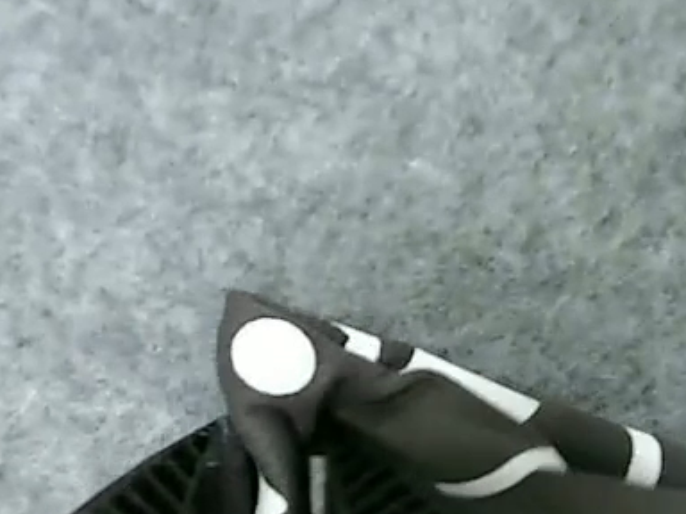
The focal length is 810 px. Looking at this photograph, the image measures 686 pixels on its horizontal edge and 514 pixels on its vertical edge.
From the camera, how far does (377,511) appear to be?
10.4cm

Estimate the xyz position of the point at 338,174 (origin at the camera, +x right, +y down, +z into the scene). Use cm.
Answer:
(-0.1, -1.2, 11.7)

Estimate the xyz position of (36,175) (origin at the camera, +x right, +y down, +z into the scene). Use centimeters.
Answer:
(-4.2, -1.1, 11.0)

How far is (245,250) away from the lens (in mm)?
117

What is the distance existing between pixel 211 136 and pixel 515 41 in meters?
0.044

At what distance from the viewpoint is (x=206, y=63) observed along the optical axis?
11.0 centimetres

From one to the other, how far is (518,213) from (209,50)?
0.165 feet

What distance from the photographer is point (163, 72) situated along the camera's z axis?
4.32 inches

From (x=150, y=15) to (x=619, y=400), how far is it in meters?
0.092

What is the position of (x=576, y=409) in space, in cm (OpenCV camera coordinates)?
(3.6, 2.4, 12.8)

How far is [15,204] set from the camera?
110 mm

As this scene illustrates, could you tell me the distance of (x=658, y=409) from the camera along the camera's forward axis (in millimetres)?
135

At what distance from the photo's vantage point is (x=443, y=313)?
125 mm

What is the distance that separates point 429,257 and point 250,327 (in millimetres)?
29

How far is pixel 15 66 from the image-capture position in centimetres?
10.6

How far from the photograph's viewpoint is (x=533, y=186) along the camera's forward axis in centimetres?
12.2

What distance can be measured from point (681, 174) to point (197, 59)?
0.072 metres

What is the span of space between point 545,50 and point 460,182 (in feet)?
0.069
